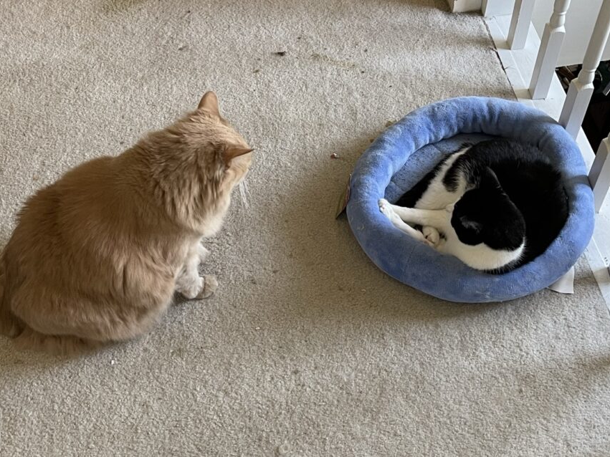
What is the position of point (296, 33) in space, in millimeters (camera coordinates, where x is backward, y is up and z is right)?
(-2059, 635, -28)

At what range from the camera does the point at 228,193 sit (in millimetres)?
1275

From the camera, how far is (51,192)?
50.4 inches

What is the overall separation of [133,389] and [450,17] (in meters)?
1.51

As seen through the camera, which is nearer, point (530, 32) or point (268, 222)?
point (268, 222)

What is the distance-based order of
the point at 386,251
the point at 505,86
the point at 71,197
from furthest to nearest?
the point at 505,86 > the point at 386,251 > the point at 71,197

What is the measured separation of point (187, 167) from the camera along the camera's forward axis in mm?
1188

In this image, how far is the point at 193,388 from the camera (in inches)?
55.3

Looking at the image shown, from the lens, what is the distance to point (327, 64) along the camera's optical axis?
6.47 ft

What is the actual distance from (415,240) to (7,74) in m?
1.37

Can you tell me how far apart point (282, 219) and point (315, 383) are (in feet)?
1.49

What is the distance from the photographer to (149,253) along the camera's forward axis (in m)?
1.27

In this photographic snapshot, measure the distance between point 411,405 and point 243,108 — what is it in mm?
991

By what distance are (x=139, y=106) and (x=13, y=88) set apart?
404 millimetres

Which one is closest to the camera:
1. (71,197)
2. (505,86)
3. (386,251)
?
(71,197)

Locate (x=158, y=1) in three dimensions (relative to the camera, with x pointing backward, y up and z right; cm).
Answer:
(-215, 77, -50)

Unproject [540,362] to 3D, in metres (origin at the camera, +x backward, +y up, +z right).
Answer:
(-1.41, -0.30, 0.52)

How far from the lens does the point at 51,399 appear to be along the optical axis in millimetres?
1397

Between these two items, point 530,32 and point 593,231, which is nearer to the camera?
point 593,231

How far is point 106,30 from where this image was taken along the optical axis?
2078 millimetres

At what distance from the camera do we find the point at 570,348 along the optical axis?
4.69 feet

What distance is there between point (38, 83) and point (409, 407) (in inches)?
57.2

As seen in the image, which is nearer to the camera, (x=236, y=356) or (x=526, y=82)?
(x=236, y=356)
